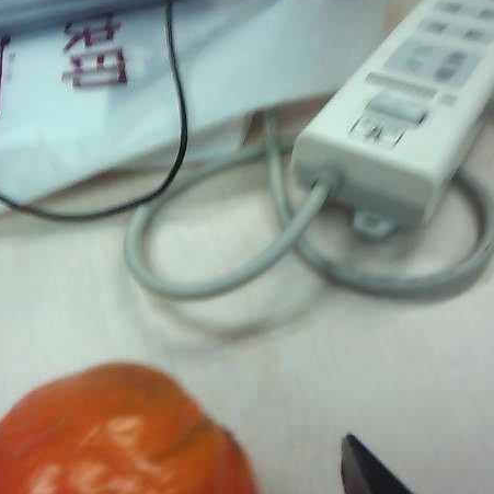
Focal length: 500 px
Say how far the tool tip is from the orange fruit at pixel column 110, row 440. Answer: 1.8 centimeters from the fingertips.
